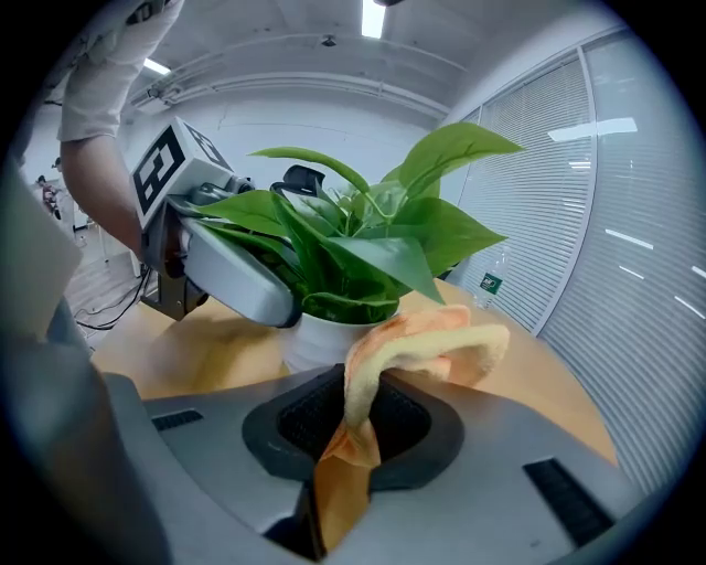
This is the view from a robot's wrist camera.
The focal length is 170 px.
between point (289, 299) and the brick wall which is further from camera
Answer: not visible
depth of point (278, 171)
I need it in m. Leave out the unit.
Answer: 2.335
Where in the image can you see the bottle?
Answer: (490, 290)
